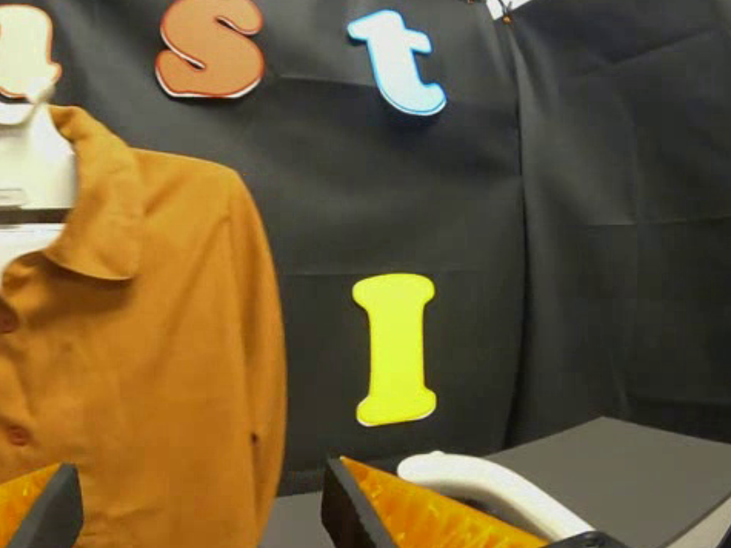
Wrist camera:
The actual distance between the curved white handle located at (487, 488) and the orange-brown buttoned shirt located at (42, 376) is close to 38.0 cm.
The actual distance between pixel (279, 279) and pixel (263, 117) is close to 32.8 cm.
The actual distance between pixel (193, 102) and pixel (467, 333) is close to 73.2 cm.
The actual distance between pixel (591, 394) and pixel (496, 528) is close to 106.7 cm.
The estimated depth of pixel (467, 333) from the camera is 102.9 cm.
